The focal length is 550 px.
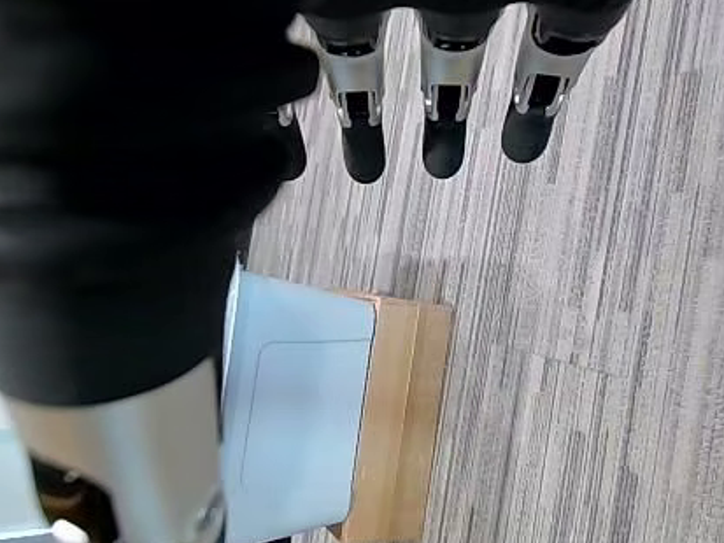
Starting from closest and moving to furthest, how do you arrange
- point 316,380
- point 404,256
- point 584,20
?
point 584,20, point 316,380, point 404,256

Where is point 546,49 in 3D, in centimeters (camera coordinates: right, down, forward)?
(4.0, -4.8, 11.7)

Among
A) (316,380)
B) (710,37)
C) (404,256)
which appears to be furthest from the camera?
(404,256)

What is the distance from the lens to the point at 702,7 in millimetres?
570

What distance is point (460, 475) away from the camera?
863 mm

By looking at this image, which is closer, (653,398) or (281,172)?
(281,172)

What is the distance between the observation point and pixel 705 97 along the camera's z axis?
0.561 meters

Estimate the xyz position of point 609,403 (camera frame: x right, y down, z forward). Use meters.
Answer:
(0.295, 0.158, 0.646)

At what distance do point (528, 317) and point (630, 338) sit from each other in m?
0.161

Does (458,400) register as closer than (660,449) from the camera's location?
No

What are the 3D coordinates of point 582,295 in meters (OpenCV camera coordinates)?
(0.282, 0.030, 0.686)

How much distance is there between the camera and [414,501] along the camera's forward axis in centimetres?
92.8

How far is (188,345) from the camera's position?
0.227ft

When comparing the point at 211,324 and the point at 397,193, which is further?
the point at 397,193

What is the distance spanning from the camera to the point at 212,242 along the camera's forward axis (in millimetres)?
62

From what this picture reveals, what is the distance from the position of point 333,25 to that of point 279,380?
2.385 feet

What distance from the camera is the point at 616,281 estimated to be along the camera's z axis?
64.6cm

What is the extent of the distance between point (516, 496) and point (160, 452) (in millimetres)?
787

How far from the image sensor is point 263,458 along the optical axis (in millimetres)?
806

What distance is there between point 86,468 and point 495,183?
2.684ft

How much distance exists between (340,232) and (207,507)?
45.69 inches

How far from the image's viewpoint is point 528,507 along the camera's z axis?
745 mm

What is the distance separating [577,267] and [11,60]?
72.0cm
